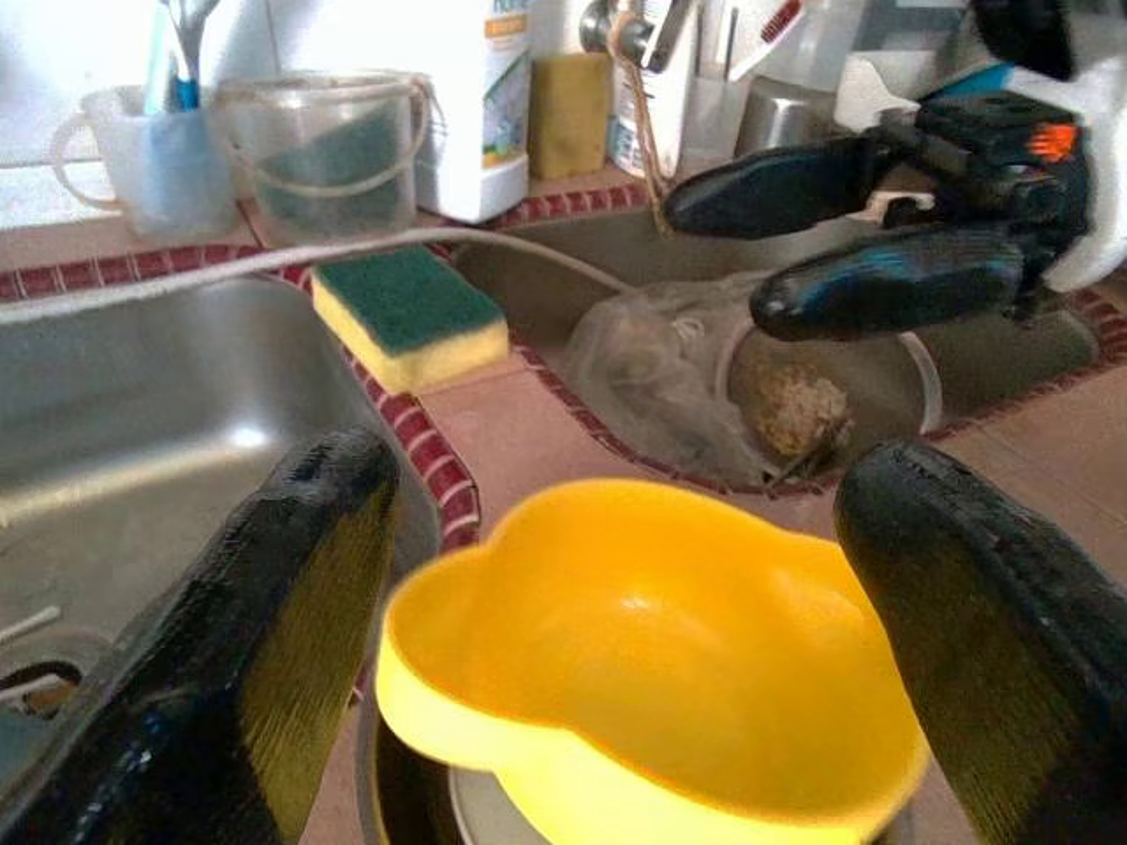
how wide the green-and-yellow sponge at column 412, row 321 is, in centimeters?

approx. 7.3 centimeters

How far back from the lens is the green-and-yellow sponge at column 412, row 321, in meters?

approx. 0.357 meters

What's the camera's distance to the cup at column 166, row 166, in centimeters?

approx. 41.7 centimeters

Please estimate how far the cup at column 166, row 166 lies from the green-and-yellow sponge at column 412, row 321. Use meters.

approx. 0.198 meters

